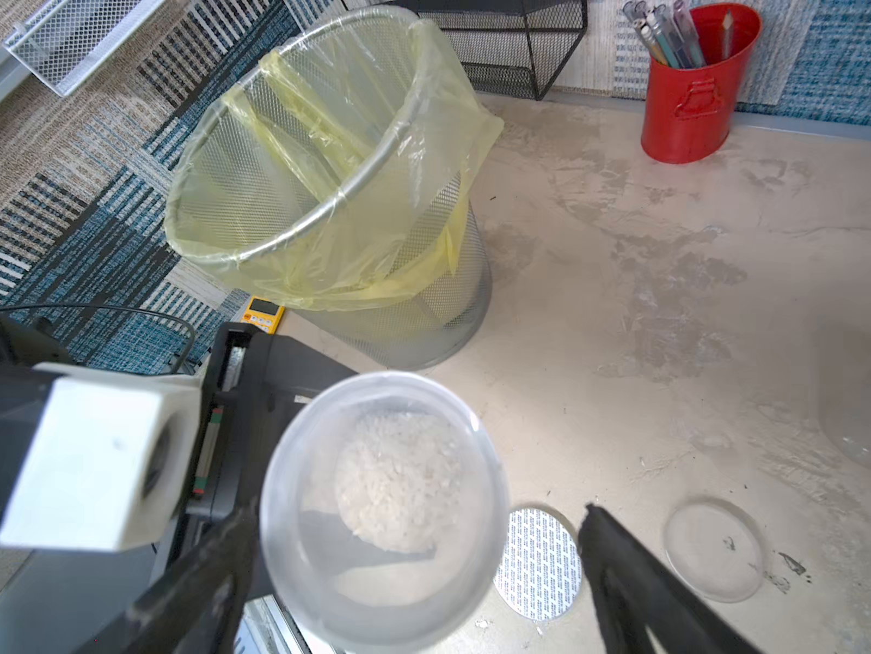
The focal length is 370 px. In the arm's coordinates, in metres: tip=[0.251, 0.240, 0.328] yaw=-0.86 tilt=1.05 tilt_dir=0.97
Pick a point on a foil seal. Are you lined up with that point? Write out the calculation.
Foil seal: at (539, 567)
Where the gripper would land if lowered straight down: (553, 551)
Error right in the picture ≈ -0.015 m
Error up in the picture ≈ -0.012 m
Picture right, in the arm's axes = (cos(yaw), sin(yaw)) = (cos(-0.86), sin(-0.86)) = (0.652, -0.758)
Picture up, in the arm's axes = (-sin(yaw), cos(yaw)) = (0.758, 0.652)
Move = error right × picture right + error up × picture up = -0.015 × (0.652, -0.758) + (-0.012) × (0.758, 0.652) = (-0.019, 0.004) m
Goal = tip + move = (0.251, 0.240) + (-0.019, 0.004) = (0.232, 0.244) m
Distance to move = √((-0.019)² + 0.004²) = 0.019 m
Lined up (within 0.02 m)? 0.019 < 0.02, so yes
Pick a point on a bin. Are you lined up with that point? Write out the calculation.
Bin: at (343, 199)
Where the gripper would land if lowered straight down: (553, 551)
Error right in the picture ≈ -0.068 m
Error up in the picture ≈ 0.174 m
Picture right, in the arm's axes = (cos(yaw), sin(yaw)) = (cos(-0.86), sin(-0.86)) = (0.652, -0.758)
Picture up, in the arm's axes = (-sin(yaw), cos(yaw)) = (0.758, 0.652)
Move = error right × picture right + error up × picture up = -0.068 × (0.652, -0.758) + 0.174 × (0.758, 0.652) = (0.088, 0.165) m
Goal = tip + move = (0.251, 0.240) + (0.088, 0.165) = (0.339, 0.405) m
Distance to move = √(0.088² + 0.165²) = 0.187 m
Lined up (within 0.02 m)? 0.187 ≥ 0.02, so no
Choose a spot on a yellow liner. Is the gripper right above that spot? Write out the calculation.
Yellow liner: at (411, 113)
Where the gripper would land if lowered straight down: (553, 551)
Error right in the picture ≈ -0.022 m
Error up in the picture ≈ 0.223 m
Picture right, in the arm's axes = (cos(yaw), sin(yaw)) = (cos(-0.86), sin(-0.86)) = (0.652, -0.758)
Picture up, in the arm's axes = (-sin(yaw), cos(yaw)) = (0.758, 0.652)
Move = error right × picture right + error up × picture up = -0.022 × (0.652, -0.758) + 0.223 × (0.758, 0.652) = (0.155, 0.162) m
Goal = tip + move = (0.251, 0.240) + (0.155, 0.162) = (0.406, 0.402) m
Distance to move = √(0.155² + 0.162²) = 0.224 m
Lined up (within 0.02 m)? 0.224 ≥ 0.02, so no
